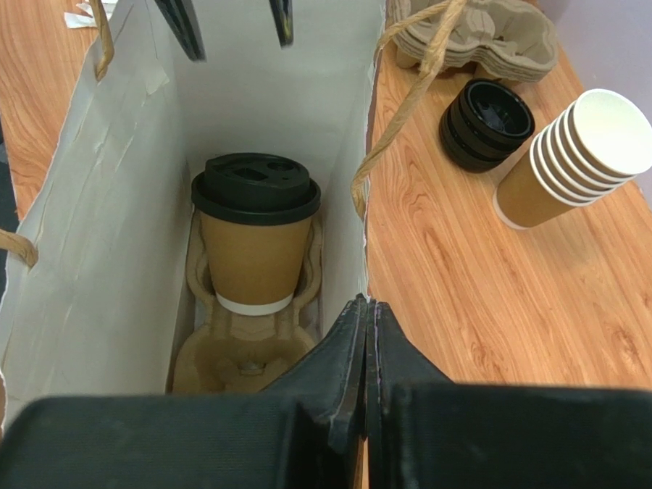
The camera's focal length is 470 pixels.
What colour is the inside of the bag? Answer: white
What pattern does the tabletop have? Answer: wood grain
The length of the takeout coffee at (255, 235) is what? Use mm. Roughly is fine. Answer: about 115 mm
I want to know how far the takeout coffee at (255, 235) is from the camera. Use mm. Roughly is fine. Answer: about 299 mm
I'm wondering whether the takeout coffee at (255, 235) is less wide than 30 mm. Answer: no
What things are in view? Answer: paper bag, lidded cup, cup carriers, stacked cups, stacked lids, table, gripper
